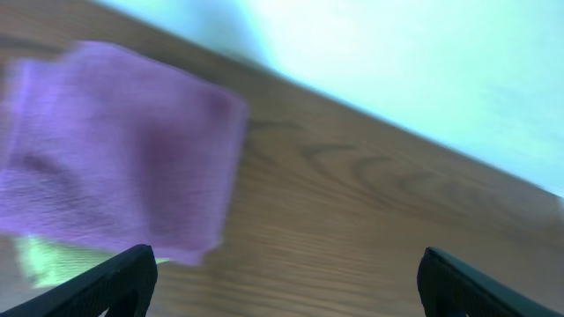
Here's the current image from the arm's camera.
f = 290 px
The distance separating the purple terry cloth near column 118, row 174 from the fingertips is 152 mm.
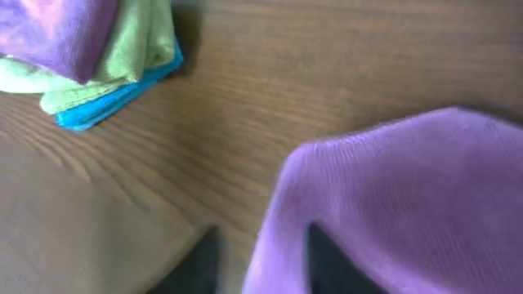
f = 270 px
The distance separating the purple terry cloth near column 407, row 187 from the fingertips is 85 mm.
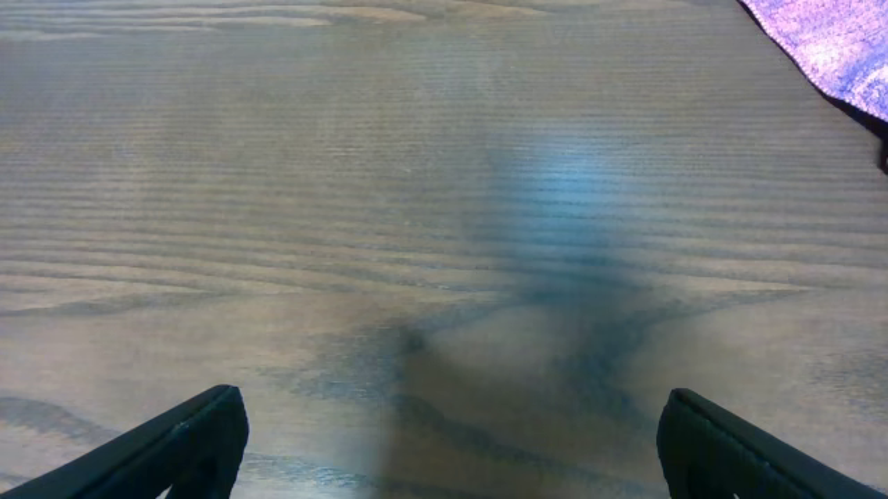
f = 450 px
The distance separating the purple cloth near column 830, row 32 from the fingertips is 296 mm.
